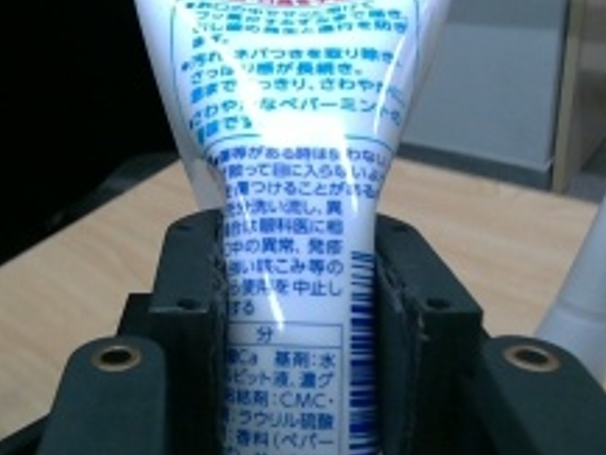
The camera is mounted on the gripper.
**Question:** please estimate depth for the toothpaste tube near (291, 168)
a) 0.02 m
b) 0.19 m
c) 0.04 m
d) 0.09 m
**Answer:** d)

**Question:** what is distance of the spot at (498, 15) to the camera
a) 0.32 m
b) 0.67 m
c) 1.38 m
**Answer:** c)

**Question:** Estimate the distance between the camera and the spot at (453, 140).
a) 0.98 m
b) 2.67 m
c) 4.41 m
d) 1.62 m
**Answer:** d)

